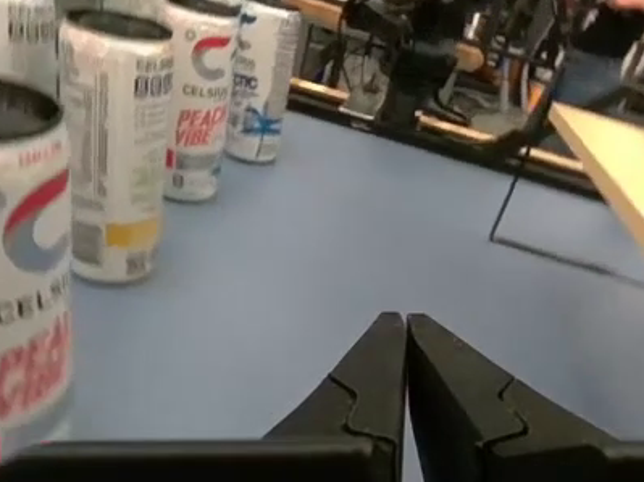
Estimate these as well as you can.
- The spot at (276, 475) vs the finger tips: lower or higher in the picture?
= lower
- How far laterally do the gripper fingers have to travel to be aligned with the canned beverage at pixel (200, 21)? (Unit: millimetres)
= 128 to the left
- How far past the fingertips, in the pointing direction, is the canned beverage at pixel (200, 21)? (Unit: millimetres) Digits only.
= 330
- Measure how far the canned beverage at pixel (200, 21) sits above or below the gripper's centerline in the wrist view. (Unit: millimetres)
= 81 up
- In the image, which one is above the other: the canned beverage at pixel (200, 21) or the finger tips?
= the canned beverage at pixel (200, 21)
